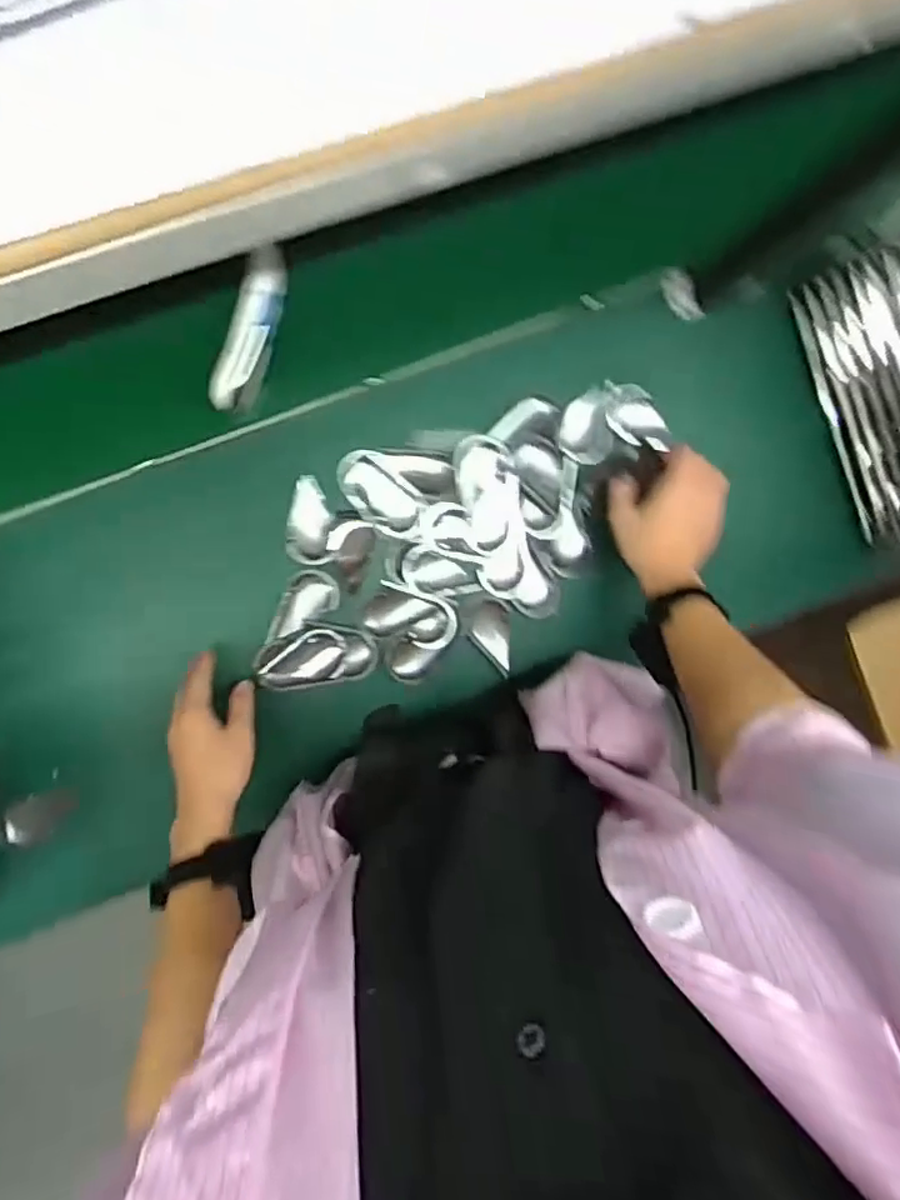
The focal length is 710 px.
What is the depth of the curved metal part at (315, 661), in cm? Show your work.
Edge pixels: (253, 671), (377, 648)
Physical size ≈ 12.9 cm
Size in pixels = √((377 − 253)² + (671 − 648)²) = 126 px
Depth = focal length × physical size / size in pixels = 710 × 12.9 / 126 = 72.7 cm
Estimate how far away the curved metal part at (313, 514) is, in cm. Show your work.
Edge pixels: (314, 477), (296, 560)
Physical size ≈ 8.6 cm
Size in pixels = √((314 − 296)² + (560 − 477)²) = 85 px
Depth = focal length × physical size / size in pixels = 710 × 8.6 / 85 = 71.8 cm
